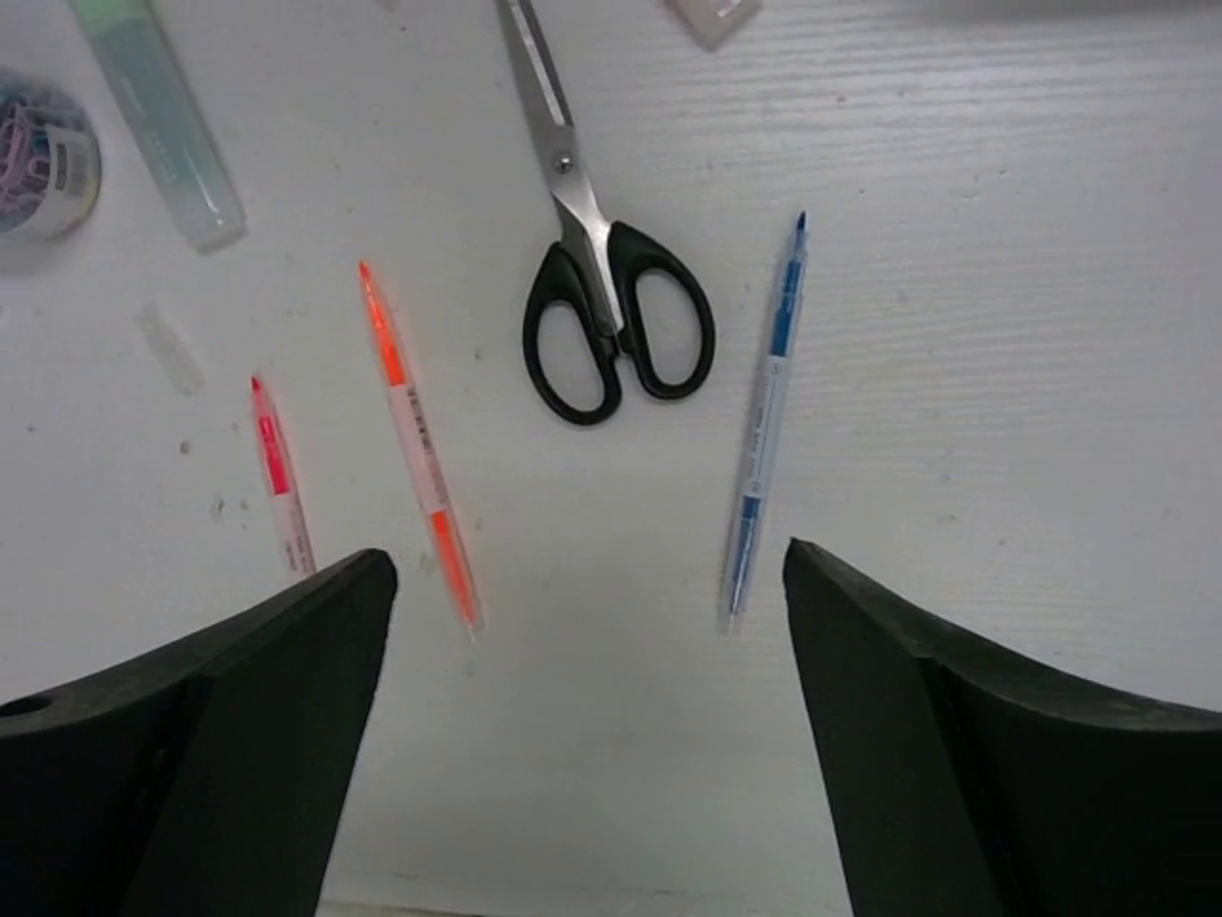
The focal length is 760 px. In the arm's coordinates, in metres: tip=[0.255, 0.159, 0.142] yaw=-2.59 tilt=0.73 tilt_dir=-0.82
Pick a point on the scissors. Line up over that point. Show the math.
Scissors: at (592, 272)
Spot straight below the gripper: (661, 462)
Gap right in the image ≈ -0.022 m
Gap up in the image ≈ 0.067 m
Image right, in the arm's axes = (cos(yaw), sin(yaw)) = (cos(-2.59), sin(-2.59)) = (-0.852, -0.524)
Image up, in the arm's axes = (-sin(yaw), cos(yaw)) = (0.524, -0.852)
Move = gap right × image right + gap up × image up = -0.022 × (-0.852, -0.524) + 0.067 × (0.524, -0.852) = (0.054, -0.046) m
New position = tip + move = (0.255, 0.159) + (0.054, -0.046) = (0.309, 0.113) m
Length of the move = √(0.054² + (-0.046)²) = 0.071 m
Lined up before the move (within 0.02 m)? 0.071 ≥ 0.02, so no
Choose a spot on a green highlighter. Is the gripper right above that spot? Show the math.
Green highlighter: at (125, 37)
Spot straight below the gripper: (661, 462)
Gap right in the image ≈ -0.179 m
Gap up in the image ≈ 0.148 m
Image right, in the arm's axes = (cos(yaw), sin(yaw)) = (cos(-2.59), sin(-2.59)) = (-0.852, -0.524)
Image up, in the arm's axes = (-sin(yaw), cos(yaw)) = (0.524, -0.852)
Move = gap right × image right + gap up × image up = -0.179 × (-0.852, -0.524) + 0.148 × (0.524, -0.852) = (0.230, -0.032) m
New position = tip + move = (0.255, 0.159) + (0.230, -0.032) = (0.485, 0.127) m
Length of the move = √(0.230² + (-0.032)²) = 0.232 m
Lined up (within 0.02 m)? 0.232 ≥ 0.02, so no
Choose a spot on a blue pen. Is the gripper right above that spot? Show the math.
Blue pen: at (774, 373)
Spot straight below the gripper: (661, 462)
Gap right in the image ≈ 0.038 m
Gap up in the image ≈ 0.032 m
Image right, in the arm's axes = (cos(yaw), sin(yaw)) = (cos(-2.59), sin(-2.59)) = (-0.852, -0.524)
Image up, in the arm's axes = (-sin(yaw), cos(yaw)) = (0.524, -0.852)
Move = gap right × image right + gap up × image up = 0.038 × (-0.852, -0.524) + 0.032 × (0.524, -0.852) = (-0.016, -0.047) m
New position = tip + move = (0.255, 0.159) + (-0.016, -0.047) = (0.239, 0.112) m
Length of the move = √((-0.016)² + (-0.047)²) = 0.050 m
Lined up (within 0.02 m)? 0.050 ≥ 0.02, so no
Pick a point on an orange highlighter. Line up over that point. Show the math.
Orange highlighter: at (401, 390)
Spot straight below the gripper: (661, 462)
Gap right in the image ≈ -0.094 m
Gap up in the image ≈ 0.027 m
Image right, in the arm's axes = (cos(yaw), sin(yaw)) = (cos(-2.59), sin(-2.59)) = (-0.852, -0.524)
Image up, in the arm's axes = (-sin(yaw), cos(yaw)) = (0.524, -0.852)
Move = gap right × image right + gap up × image up = -0.094 × (-0.852, -0.524) + 0.027 × (0.524, -0.852) = (0.094, 0.026) m
New position = tip + move = (0.255, 0.159) + (0.094, 0.026) = (0.349, 0.185) m
Length of the move = √(0.094² + 0.026²) = 0.098 m
Lined up before the move (within 0.02 m)? 0.098 ≥ 0.02, so no
